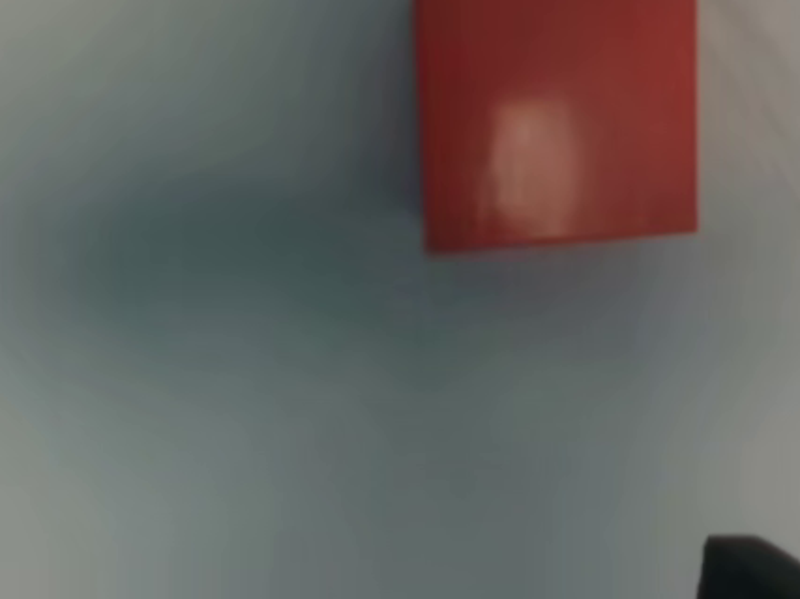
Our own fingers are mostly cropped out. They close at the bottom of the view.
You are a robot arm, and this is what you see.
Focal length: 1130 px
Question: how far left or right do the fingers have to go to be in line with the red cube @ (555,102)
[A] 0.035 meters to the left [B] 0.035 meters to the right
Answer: [B]

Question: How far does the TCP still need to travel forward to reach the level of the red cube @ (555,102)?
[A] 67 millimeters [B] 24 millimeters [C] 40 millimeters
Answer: [A]

